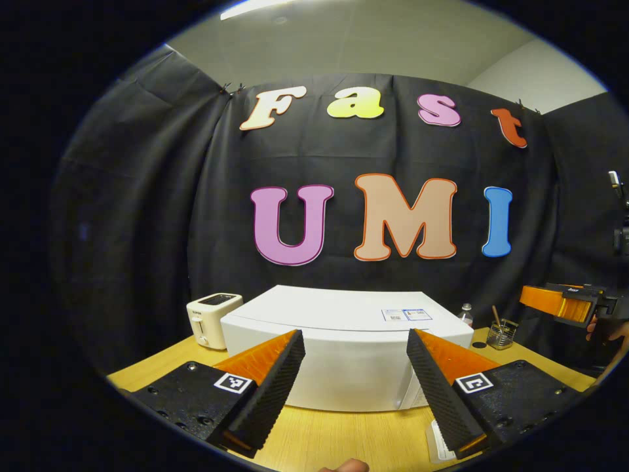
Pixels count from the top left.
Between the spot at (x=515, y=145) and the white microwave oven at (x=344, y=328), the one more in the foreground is the white microwave oven at (x=344, y=328).
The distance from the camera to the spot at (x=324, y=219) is 0.659 meters.
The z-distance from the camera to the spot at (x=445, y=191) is 0.569 meters.
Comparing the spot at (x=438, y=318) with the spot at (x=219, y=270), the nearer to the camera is the spot at (x=438, y=318).
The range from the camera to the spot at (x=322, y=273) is 0.658 meters.
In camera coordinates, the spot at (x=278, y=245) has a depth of 0.700 meters.
